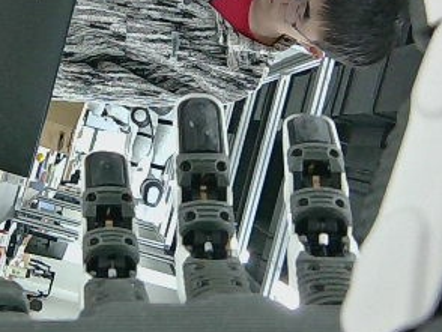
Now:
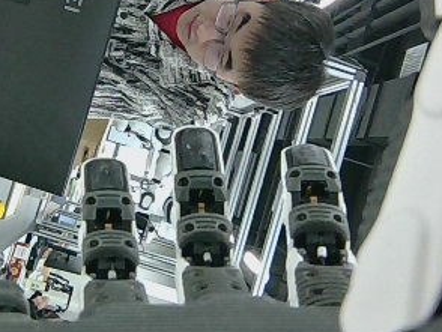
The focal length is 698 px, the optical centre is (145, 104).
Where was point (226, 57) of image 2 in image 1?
moved
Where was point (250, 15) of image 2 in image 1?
moved
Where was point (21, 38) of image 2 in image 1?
out of view
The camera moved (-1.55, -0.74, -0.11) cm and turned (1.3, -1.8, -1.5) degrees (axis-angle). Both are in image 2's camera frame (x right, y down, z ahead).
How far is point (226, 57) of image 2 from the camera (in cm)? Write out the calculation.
Match in image 1: it moved, so can't triangulate
Depth by eye ≈ 113.1 cm
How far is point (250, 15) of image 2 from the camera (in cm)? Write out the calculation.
Match in image 1: it moved, so can't triangulate
Depth by eye ≈ 110.3 cm
